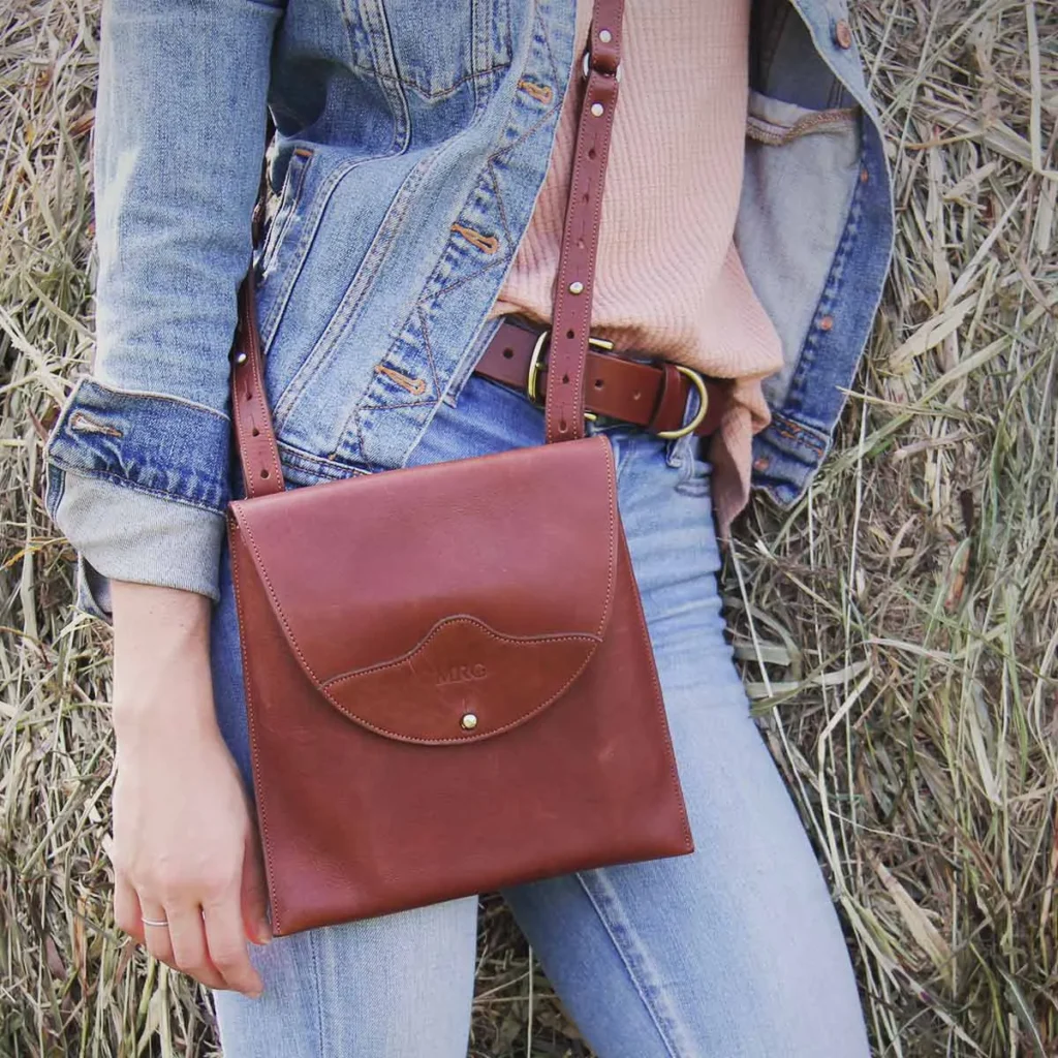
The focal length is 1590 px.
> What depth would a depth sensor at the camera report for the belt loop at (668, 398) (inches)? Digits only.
39.0
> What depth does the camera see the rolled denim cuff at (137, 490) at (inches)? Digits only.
35.1
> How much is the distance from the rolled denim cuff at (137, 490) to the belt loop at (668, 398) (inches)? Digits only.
12.9
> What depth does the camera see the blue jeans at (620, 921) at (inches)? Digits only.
38.6
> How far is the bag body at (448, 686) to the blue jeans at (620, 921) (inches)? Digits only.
8.2
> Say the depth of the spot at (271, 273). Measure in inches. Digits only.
37.4
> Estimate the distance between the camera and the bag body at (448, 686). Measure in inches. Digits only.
34.9
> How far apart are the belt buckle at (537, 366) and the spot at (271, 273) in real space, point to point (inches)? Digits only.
6.6
